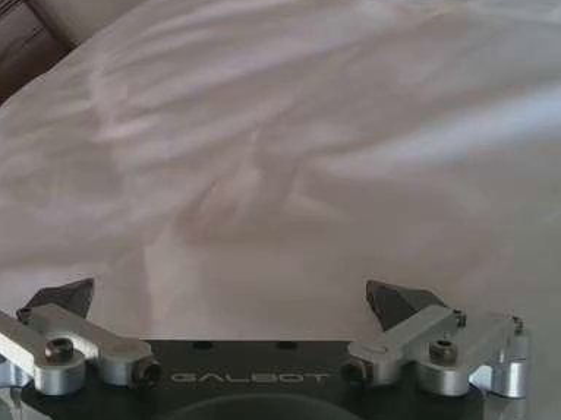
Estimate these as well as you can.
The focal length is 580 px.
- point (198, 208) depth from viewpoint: 35.1 centimetres
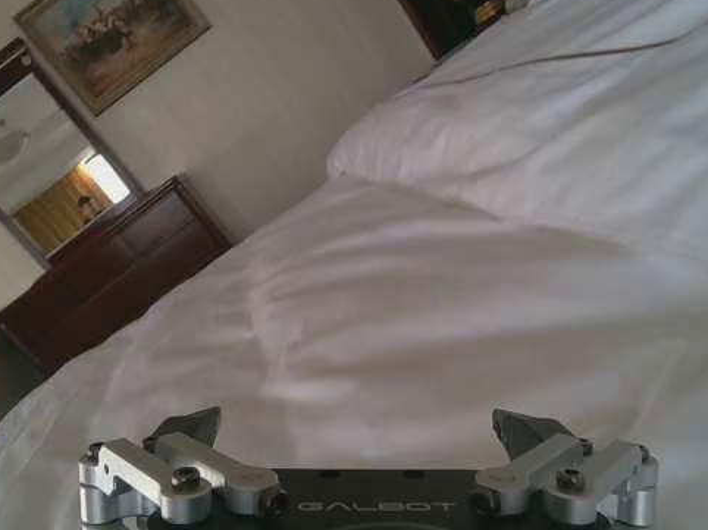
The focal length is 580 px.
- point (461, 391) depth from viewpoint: 33.7 centimetres
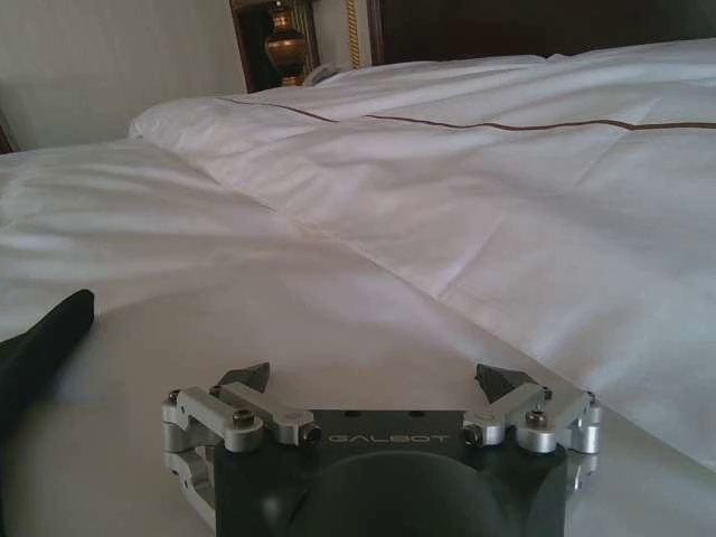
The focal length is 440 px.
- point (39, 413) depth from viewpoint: 19.8 centimetres
